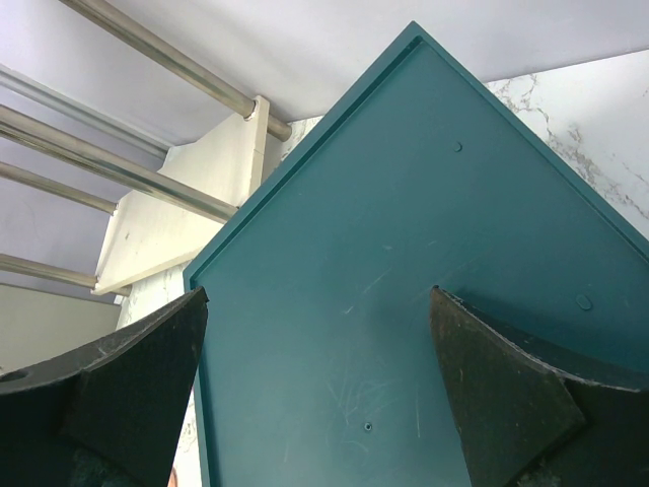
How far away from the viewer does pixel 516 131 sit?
154 mm

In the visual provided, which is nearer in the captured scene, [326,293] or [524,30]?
[326,293]

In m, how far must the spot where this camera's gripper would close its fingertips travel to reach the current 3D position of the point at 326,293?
0.049

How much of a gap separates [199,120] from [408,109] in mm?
561

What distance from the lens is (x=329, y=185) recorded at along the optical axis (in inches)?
8.70

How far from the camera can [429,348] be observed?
0.152 meters

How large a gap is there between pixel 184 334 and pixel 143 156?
0.878m

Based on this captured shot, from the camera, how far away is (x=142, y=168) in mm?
385

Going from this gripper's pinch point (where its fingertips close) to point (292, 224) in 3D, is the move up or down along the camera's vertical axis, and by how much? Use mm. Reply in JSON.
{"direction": "up", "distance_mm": 32}

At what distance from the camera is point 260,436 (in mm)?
200

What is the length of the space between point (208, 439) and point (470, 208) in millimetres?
190

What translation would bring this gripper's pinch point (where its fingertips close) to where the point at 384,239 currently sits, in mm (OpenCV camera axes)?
(31, -23, 34)

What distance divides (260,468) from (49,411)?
154 millimetres

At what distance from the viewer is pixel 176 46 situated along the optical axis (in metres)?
0.463

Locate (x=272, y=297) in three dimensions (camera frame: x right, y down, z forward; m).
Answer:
(-0.029, 0.030, 0.225)

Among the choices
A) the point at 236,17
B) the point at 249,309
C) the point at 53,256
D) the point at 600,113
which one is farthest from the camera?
the point at 53,256

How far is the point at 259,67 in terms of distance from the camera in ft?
1.512

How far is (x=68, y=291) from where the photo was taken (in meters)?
0.755

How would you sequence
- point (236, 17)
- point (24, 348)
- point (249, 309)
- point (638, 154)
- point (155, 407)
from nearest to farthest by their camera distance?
point (155, 407)
point (249, 309)
point (638, 154)
point (236, 17)
point (24, 348)

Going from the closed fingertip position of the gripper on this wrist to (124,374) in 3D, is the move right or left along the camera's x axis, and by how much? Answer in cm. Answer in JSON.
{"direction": "left", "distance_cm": 4.2}

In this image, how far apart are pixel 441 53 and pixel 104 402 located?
196 millimetres

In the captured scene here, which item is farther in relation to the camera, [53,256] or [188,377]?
[53,256]

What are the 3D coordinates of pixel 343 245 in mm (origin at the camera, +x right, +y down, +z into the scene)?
(10, 0, 200)

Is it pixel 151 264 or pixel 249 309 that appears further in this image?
pixel 151 264

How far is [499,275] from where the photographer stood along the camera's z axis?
142 millimetres

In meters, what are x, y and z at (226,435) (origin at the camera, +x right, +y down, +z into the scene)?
(-0.053, 0.106, 0.218)

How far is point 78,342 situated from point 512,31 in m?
0.834
